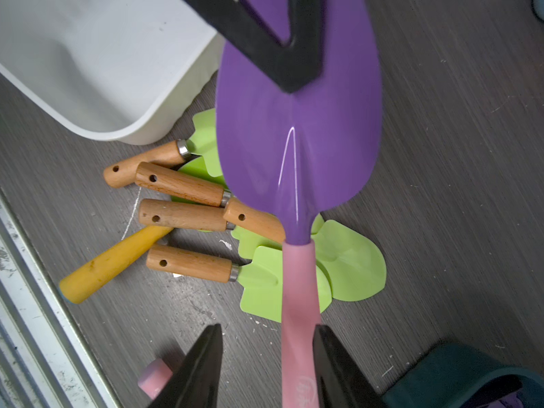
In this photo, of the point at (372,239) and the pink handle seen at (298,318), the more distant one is the point at (372,239).
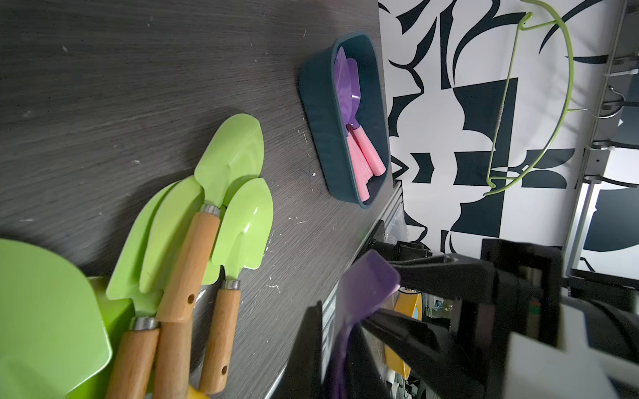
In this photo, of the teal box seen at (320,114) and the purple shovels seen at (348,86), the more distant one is the purple shovels.
